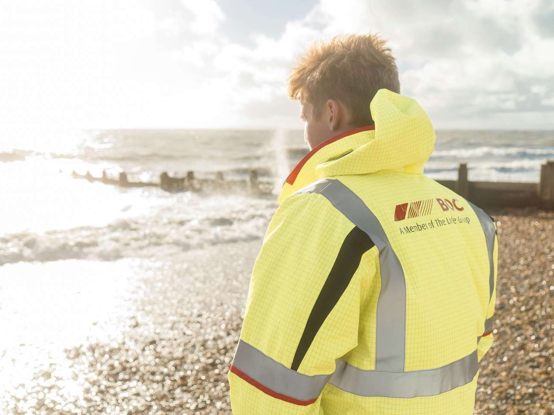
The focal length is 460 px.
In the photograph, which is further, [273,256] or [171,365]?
[171,365]

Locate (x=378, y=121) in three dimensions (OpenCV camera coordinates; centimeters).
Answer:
(27, -23, 124)

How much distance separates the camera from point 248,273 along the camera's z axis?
23.3ft

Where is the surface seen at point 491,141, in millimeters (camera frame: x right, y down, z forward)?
(22840, -7072, 49462)

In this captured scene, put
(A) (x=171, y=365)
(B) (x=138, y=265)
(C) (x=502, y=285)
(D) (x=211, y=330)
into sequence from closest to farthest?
(A) (x=171, y=365) < (D) (x=211, y=330) < (C) (x=502, y=285) < (B) (x=138, y=265)

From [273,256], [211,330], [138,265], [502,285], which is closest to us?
[273,256]

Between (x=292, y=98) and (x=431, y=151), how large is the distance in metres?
0.56

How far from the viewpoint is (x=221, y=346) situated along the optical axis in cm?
459

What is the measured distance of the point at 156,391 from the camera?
3.80 metres

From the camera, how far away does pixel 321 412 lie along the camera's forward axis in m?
1.30

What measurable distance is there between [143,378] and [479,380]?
285cm

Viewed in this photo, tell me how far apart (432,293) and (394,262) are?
0.15 m

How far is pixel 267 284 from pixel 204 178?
65.9 feet

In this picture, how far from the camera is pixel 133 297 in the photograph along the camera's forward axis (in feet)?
20.2

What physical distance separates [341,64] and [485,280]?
817 millimetres

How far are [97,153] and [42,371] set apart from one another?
42047 mm

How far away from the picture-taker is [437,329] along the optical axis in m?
1.25

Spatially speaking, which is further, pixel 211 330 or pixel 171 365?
pixel 211 330

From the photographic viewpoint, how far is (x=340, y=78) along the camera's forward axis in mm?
1442

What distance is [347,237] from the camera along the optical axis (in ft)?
3.73

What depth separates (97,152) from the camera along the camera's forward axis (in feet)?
143

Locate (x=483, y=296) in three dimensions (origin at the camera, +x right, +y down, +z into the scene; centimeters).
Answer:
(67, 29, 150)

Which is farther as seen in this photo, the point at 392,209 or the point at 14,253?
the point at 14,253
